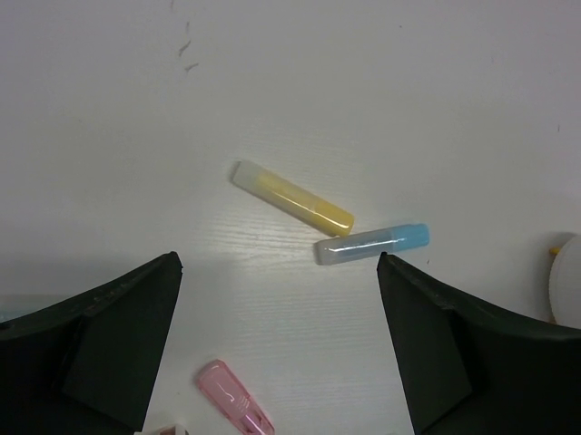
Input: How far in front of the end effector tip, along its axis, is the yellow stick at (292, 198)? In centimeters, please.
Output: 13.6 cm
Input: How far in front of the end effector tip, along its axis, is the blue stick at (372, 243)? In centimeters, please.
Output: 12.0 cm
Input: Is the arm lined up on the yellow stick at (292, 198), give or take 4.5 cm?
Output: no
Input: Estimate the straight-line distance from the gripper tips to the pink stick at (234, 408). In centimeters, please.
Output: 20.3 cm
Input: am i left of the blue stick at (372, 243)
Output: yes
